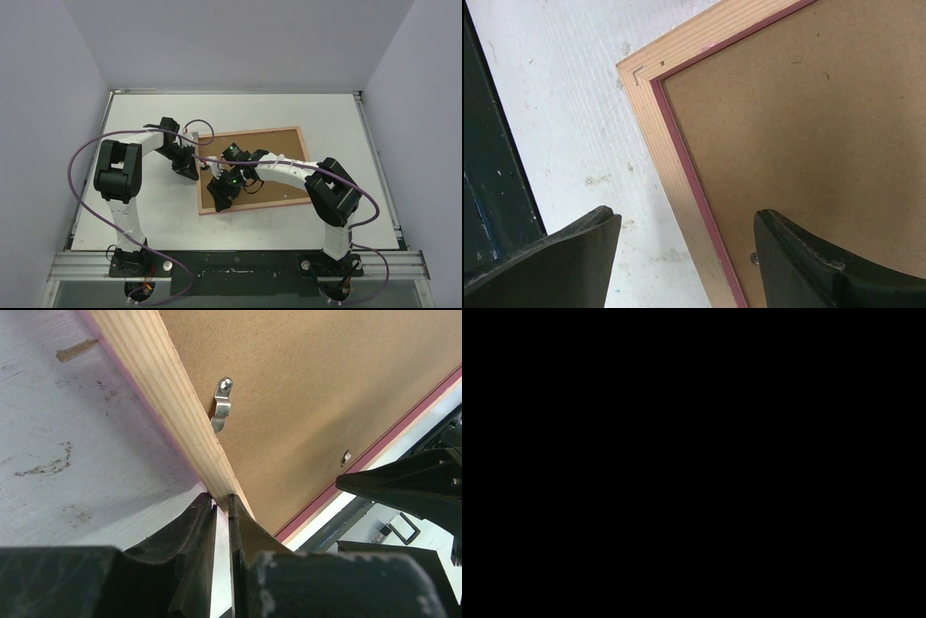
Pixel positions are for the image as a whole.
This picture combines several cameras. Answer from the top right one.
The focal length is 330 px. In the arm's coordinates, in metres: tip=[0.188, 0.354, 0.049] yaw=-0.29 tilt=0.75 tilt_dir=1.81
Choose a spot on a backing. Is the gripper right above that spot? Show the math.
Backing: pixel (867, 128)
Going straight down, the gripper lands at: (701, 202)
Offset right in the image ≈ 0.071 m
Offset up in the image ≈ 0.040 m
Image right, in the arm's axes = (cos(yaw), sin(yaw)) = (cos(-0.29), sin(-0.29)) = (0.958, -0.286)
Image up, in the arm's axes = (-sin(yaw), cos(yaw)) = (0.286, 0.958)
Move = offset right × image right + offset up × image up = 0.071 × (0.958, -0.286) + 0.040 × (0.286, 0.958) = (0.079, 0.018) m
Target = tip + move = (0.188, 0.354) + (0.079, 0.018) = (0.267, 0.372) m
Distance to move = √(0.079² + 0.018²) = 0.081 m
Lined up (within 0.02 m)? 0.081 ≥ 0.02, so no
